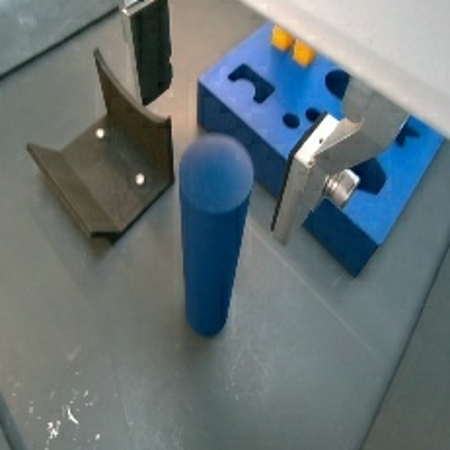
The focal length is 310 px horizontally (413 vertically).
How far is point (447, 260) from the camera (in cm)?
29.4
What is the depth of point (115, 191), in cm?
33.4
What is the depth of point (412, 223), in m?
0.326
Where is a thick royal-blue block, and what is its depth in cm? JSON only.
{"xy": [215, 174], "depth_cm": 16.3}
